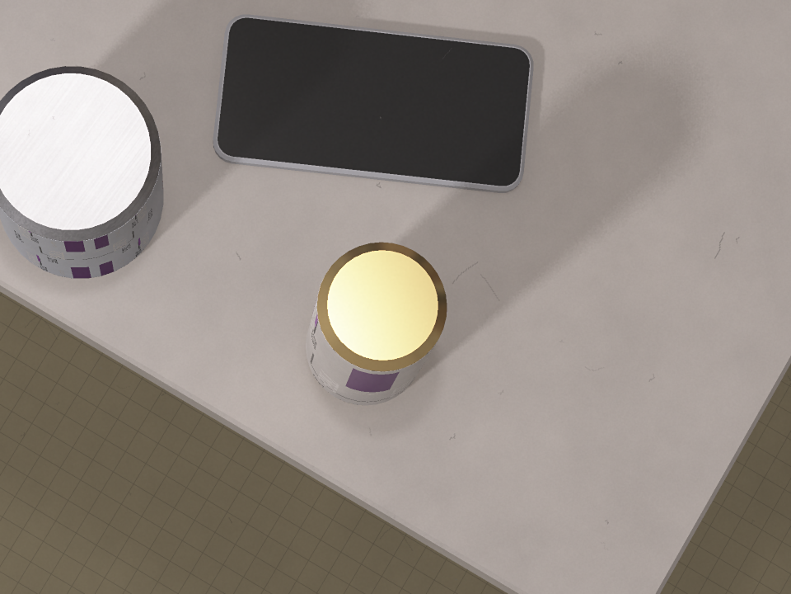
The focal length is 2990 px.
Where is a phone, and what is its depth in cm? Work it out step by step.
Location: (373, 104)
Endpoints: (219, 86), (528, 121)
Span in pixels = sqrt((528 - 219)**2 + (121 - 86)**2) = 311 px
Physical span ~ 14.1 cm
Distance from the camera = focal length * physical span / span in pixels = 2990 * 14.1 / 311 = 135.6 cm
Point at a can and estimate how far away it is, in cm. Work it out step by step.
Location: (375, 322)
Endpoints: (314, 307), (437, 341)
Span in pixels = sqrt((437 - 314)**2 + (341 - 307)**2) = 128 px
Physical span ~ 5.2 cm
Distance from the camera = focal length * physical span / span in pixels = 2990 * 5.2 / 128 = 121.5 cm
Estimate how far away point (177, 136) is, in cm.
135.1
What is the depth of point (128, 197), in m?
1.234
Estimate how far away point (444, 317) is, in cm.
121.5
